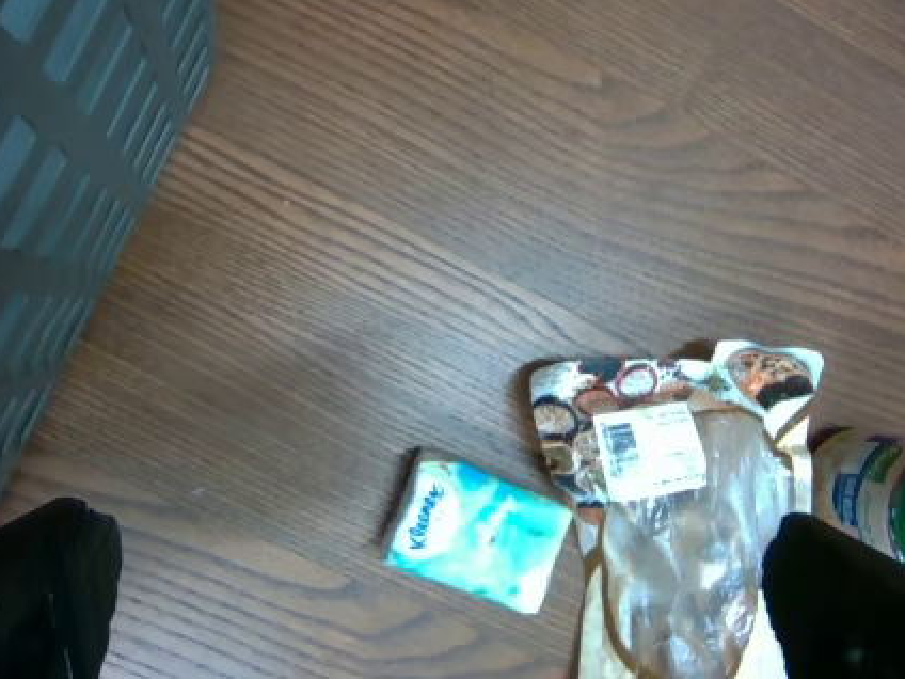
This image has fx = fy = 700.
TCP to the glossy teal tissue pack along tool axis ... 16.1 cm.
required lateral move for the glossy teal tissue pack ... Right.
